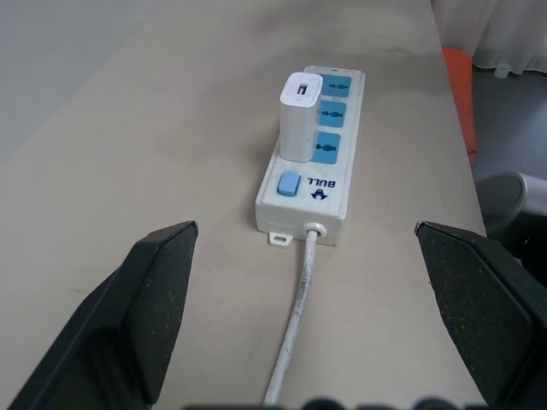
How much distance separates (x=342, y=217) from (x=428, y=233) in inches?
4.14

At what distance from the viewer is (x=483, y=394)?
0.231 ft

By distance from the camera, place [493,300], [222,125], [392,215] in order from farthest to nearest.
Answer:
1. [222,125]
2. [392,215]
3. [493,300]

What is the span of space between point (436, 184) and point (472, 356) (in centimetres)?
20.9

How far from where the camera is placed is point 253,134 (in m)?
0.298

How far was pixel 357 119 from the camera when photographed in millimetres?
258

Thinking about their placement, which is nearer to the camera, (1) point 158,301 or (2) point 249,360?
(1) point 158,301

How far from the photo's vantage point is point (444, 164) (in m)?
0.274

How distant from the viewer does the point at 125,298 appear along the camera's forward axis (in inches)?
2.46

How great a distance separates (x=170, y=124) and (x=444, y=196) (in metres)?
0.243

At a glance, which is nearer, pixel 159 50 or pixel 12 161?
pixel 12 161

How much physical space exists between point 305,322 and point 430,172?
159mm

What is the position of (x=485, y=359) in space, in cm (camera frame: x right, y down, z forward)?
(4.4, 3.2, 6.9)

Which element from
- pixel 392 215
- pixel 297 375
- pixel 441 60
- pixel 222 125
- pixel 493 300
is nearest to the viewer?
pixel 493 300

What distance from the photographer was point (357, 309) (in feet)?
0.660

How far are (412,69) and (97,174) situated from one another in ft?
1.094

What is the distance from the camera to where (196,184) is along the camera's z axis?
265 mm

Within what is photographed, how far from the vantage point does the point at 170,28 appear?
0.434m

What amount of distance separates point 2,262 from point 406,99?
36.4 centimetres

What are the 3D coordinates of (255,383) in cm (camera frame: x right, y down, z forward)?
(-0.9, 9.4, 17.7)

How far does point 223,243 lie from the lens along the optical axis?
0.757 feet

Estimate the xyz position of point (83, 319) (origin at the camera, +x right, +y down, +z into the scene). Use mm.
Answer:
(-35, 21, 61)

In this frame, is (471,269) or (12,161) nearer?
(471,269)
